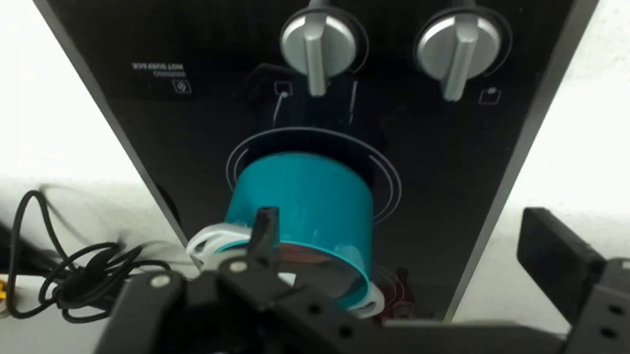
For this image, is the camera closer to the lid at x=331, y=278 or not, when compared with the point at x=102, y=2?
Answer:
No.
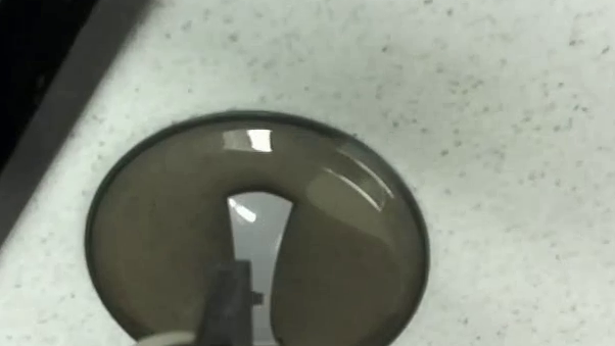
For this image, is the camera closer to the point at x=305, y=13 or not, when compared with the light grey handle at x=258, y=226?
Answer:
Yes.
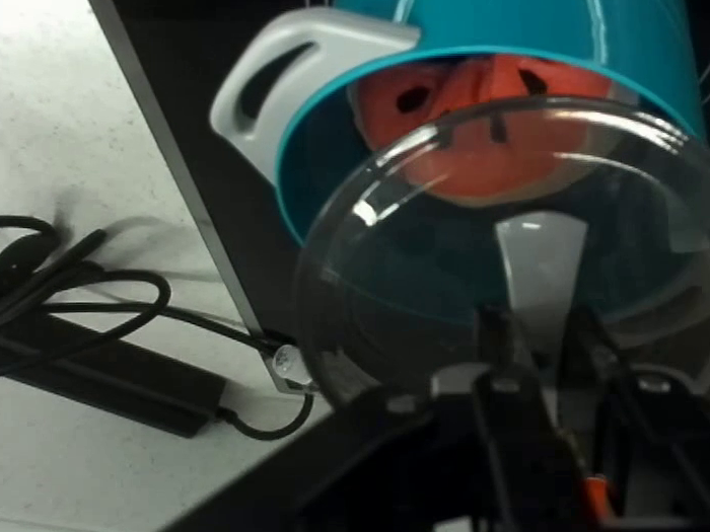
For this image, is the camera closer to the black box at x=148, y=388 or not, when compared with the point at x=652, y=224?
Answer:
No.
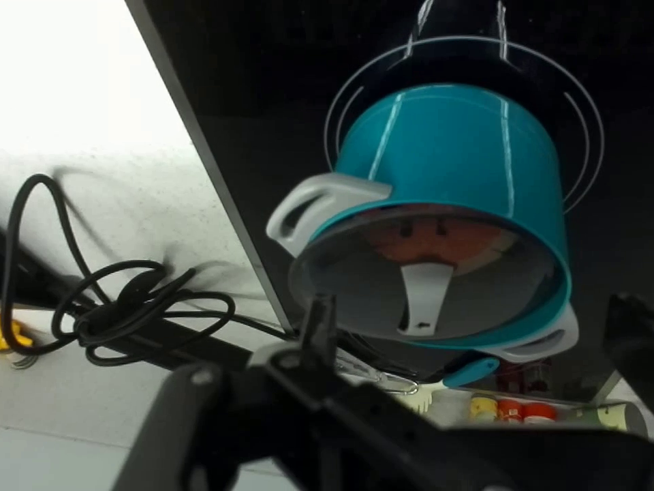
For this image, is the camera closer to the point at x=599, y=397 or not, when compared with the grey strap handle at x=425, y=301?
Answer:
No.
